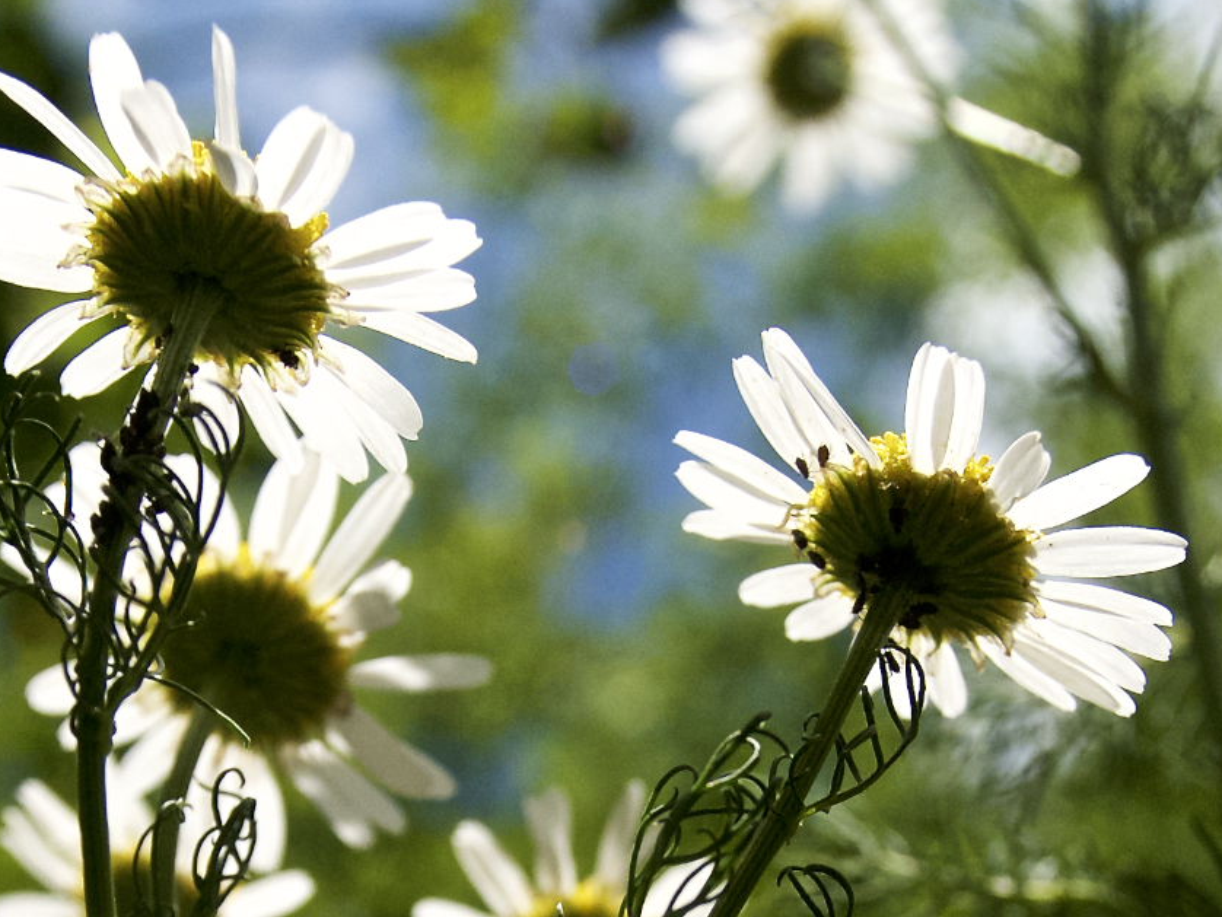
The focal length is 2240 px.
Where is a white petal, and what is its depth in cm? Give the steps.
Location: (1107, 551)
Edge pixels: (1033, 554), (1186, 547)
Span in the image = √((1186 − 1033)² + (554 − 547)²) = 153 px
Real span ≈ 1.1 cm
Depth = focal length × real span ÷ span in the image = 2240 × 1.1 ÷ 153 = 16.1 cm
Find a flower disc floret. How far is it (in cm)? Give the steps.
Location: (212, 255)
Edge pixels: (86, 194), (325, 317)
Span in the image = √((325 − 86)² + (317 − 194)²) = 269 px
Real span ≈ 1.8 cm
Depth = focal length × real span ÷ span in the image = 2240 × 1.8 ÷ 269 = 15.0 cm
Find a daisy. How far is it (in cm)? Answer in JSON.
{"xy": [218, 248], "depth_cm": 15.3}
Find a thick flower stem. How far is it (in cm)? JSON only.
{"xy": [101, 728], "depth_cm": 13.9}
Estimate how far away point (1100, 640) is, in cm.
16.2
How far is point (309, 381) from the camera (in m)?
0.162
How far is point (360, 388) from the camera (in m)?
0.163
